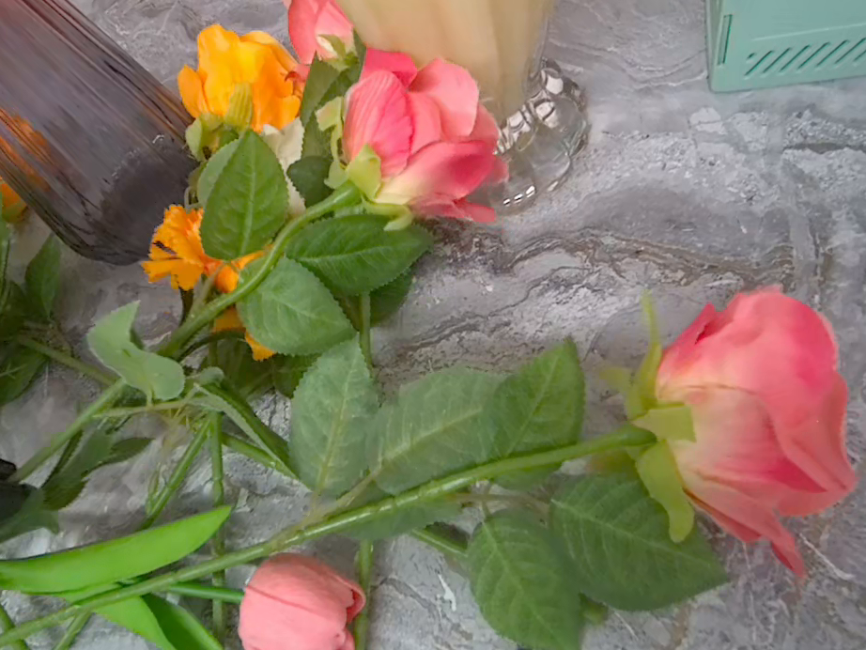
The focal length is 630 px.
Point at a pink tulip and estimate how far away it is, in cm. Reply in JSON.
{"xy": [300, 614], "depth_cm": 23.1}
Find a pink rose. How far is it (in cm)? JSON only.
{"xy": [750, 406], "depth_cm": 17.4}
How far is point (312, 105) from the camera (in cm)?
29.5
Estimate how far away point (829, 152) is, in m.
0.26
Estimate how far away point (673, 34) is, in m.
0.31
